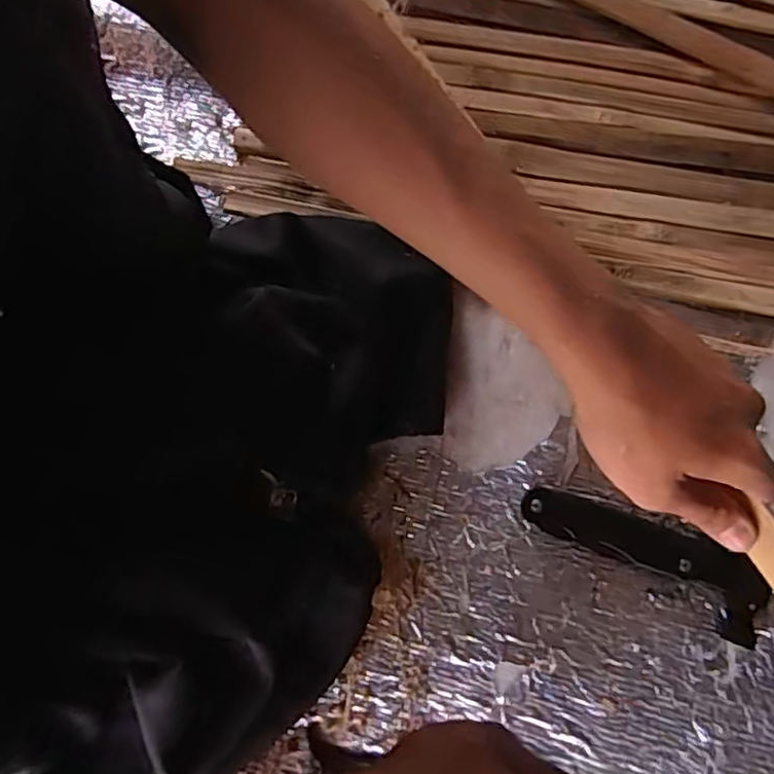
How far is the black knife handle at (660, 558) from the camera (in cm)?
42.0
